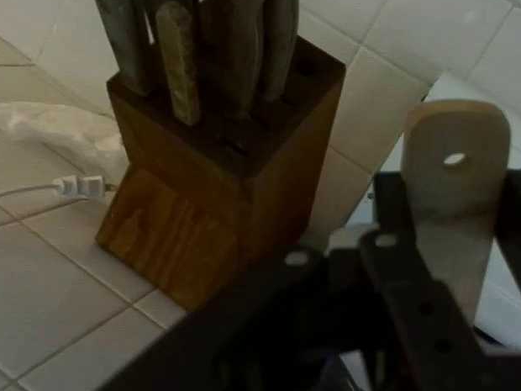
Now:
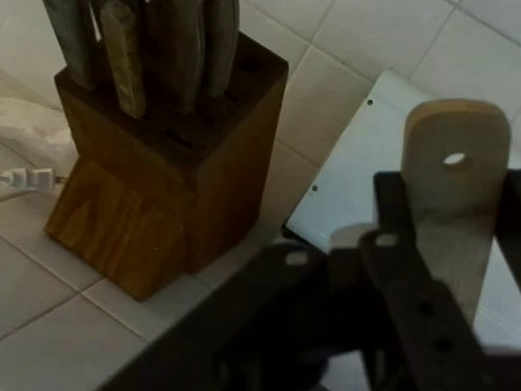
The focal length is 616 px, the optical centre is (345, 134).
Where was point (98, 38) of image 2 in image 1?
[152, 41]
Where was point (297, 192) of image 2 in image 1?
[351, 200]
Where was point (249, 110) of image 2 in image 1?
[306, 115]
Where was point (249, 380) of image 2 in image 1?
on the gripper
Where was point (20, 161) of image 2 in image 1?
[71, 168]
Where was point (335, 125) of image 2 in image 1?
[387, 129]
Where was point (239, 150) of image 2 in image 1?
[294, 156]
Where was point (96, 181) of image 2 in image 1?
[147, 189]
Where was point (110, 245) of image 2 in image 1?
[162, 255]
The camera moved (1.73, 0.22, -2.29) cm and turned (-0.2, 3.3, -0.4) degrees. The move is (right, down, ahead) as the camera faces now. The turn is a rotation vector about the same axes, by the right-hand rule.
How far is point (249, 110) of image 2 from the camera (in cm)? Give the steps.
Match in image 1: (306, 115)
Lens distortion: small
Without the rotation = (306, 115) rotated by (0.2, -3.3, 0.4) degrees = (270, 112)
Disparity in x = 270 - 249 = 21 px
Pixels from centre = 270 - 345 = -75 px
Depth = (focal length * move right - pixels from centre * move ahead) / disparity = (616 * 1.73 - (-75) * (-2.29)) / 21 = (1065.68 - 171.75) / 21 = 893.93 / 21 = 42.6 cm
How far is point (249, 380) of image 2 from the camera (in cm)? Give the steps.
Match in image 1: it moves with the camera, so can't triangulate
Depth: about 9.8 cm
